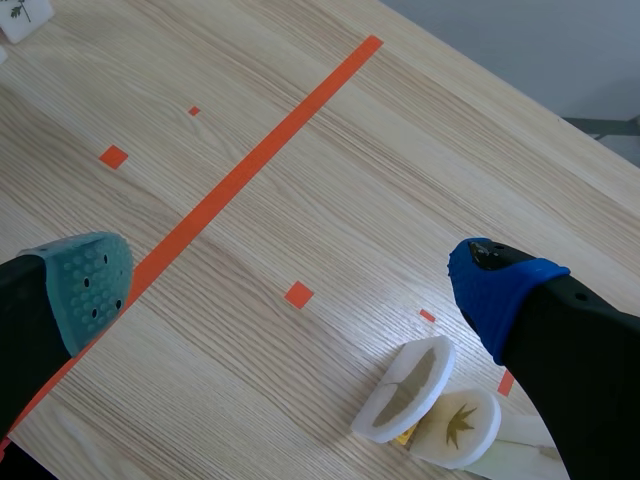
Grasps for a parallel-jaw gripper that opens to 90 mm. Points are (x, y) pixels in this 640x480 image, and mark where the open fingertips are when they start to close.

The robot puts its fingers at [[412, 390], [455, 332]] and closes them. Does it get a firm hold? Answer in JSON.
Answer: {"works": false, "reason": "finger_hits_object"}

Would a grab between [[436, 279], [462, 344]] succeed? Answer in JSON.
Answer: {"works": false, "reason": "misses"}

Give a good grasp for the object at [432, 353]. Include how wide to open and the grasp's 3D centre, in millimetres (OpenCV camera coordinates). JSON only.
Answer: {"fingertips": [[390, 359], [449, 409]], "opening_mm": 53, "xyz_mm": [65, 101, 269]}

